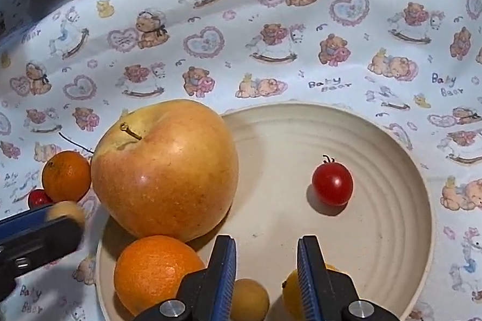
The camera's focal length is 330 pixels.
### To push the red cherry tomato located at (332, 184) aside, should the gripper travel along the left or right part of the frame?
Right.

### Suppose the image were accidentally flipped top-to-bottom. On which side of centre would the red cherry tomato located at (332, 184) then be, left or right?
Right.

